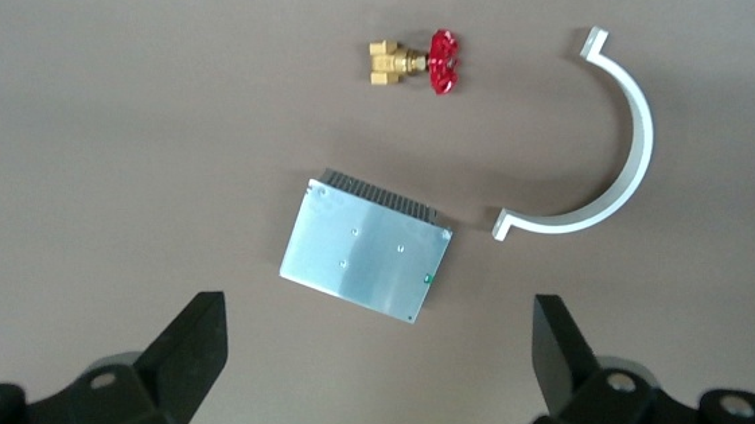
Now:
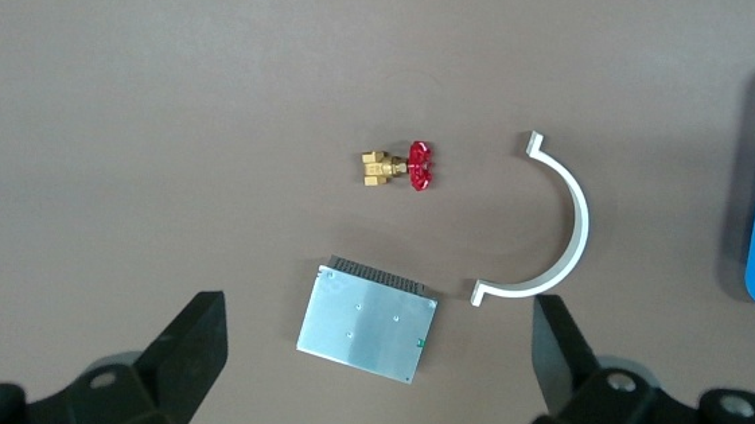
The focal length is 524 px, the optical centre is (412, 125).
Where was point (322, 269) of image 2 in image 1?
[313, 185]
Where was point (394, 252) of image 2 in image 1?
[404, 169]
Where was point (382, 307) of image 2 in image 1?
[385, 234]
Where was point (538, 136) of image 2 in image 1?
[601, 34]
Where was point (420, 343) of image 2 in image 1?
[428, 279]
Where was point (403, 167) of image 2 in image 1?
[421, 63]
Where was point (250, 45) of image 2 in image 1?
out of view
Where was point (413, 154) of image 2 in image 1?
[436, 46]
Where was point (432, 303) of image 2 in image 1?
[446, 234]
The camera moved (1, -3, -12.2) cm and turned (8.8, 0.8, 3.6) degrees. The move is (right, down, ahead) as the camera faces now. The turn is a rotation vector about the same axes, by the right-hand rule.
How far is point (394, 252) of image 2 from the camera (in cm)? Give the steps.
In image 1: (404, 169)
Lens distortion: small
With the camera's turn undone = (404, 169) rotated by (-8.8, -0.8, -3.6) degrees = (402, 252)
Parallax in x = 402 - 394 = 8 px, too small to triangulate
Depth ≈ 58.4 cm
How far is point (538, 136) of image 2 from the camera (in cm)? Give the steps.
In image 1: (601, 34)
Lens distortion: small
With the camera's turn undone = (601, 34) rotated by (-8.8, -0.8, -3.6) degrees = (586, 104)
Parallax in x = 586 - 538 = 48 px
Pixels from centre = 586 - 412 = 174 px
Depth = (focal length × move right - pixels from centre × move ahead) / parallax = (524 × 1 - 174 × (-12.2)) / 48 = (524 - (-2122.8)) / 48 = 2646.8 / 48 = 55.1 cm
